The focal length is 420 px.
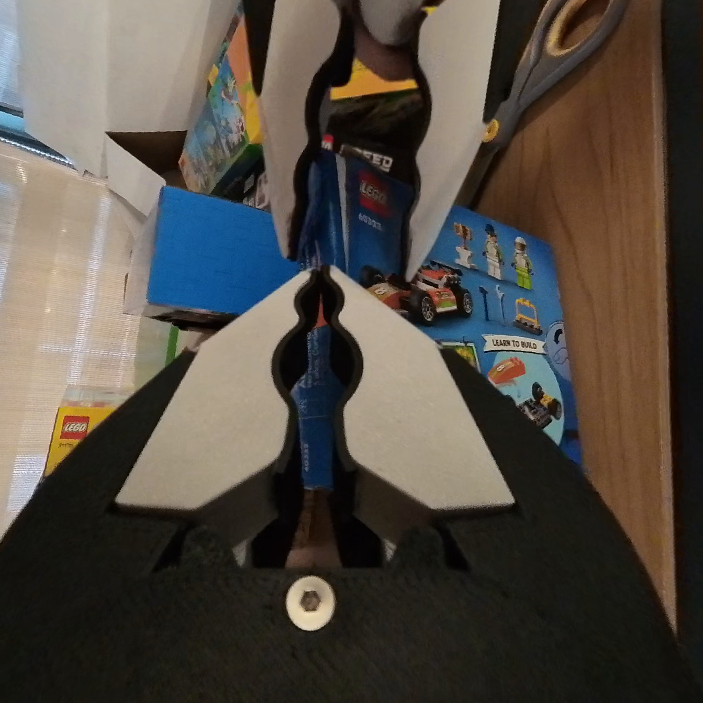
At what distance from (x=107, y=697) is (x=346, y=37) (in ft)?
0.57

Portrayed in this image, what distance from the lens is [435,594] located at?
2.17 inches

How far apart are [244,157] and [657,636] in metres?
0.35

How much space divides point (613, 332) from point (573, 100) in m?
0.15

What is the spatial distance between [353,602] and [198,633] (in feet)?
0.06

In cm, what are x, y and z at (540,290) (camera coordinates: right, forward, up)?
(10.7, 24.7, 3.7)

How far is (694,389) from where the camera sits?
230 millimetres

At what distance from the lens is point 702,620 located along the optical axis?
0.747 feet

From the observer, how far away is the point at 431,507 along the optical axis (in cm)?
6.8

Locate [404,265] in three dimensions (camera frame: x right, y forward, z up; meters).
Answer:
(0.021, 0.171, 0.036)

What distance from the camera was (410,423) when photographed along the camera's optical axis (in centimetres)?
8.1

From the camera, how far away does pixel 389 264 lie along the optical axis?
0.592 feet

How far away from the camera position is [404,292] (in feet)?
0.60

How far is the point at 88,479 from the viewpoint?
0.07m

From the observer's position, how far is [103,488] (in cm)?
6.7

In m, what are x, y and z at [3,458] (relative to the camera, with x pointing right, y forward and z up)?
(-0.479, 0.564, -0.142)
